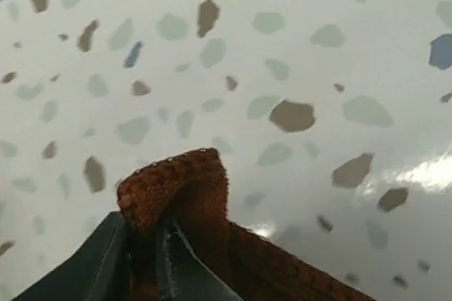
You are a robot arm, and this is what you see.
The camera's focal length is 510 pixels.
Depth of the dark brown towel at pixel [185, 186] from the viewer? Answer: Around 5.5 in.
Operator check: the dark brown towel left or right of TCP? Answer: Right.
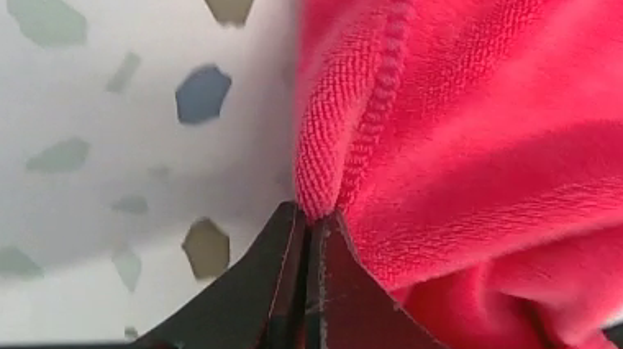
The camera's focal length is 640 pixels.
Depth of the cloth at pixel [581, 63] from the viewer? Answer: Around 6.6 in.
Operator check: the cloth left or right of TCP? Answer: Right.
